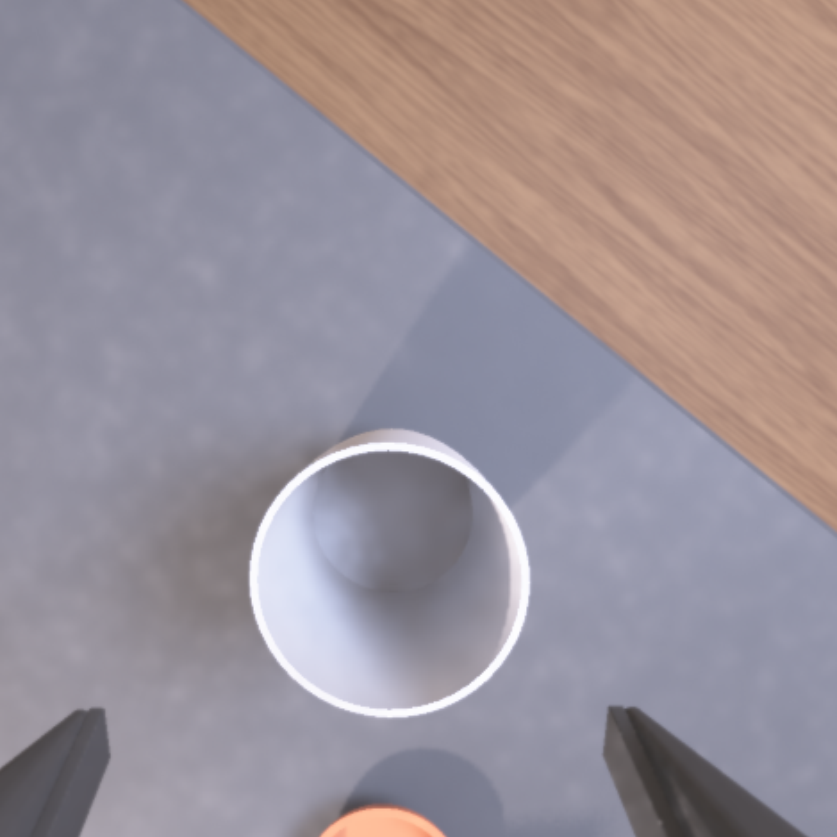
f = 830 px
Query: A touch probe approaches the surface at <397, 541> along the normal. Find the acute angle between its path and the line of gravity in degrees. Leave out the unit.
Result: 0
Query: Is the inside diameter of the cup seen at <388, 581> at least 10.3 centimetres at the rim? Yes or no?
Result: No
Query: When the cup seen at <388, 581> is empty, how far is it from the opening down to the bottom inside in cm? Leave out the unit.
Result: 8.1
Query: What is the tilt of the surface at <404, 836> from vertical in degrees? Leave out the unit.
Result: 90
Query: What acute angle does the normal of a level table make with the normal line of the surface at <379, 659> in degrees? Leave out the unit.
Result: 88
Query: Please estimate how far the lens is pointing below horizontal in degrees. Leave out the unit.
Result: 85
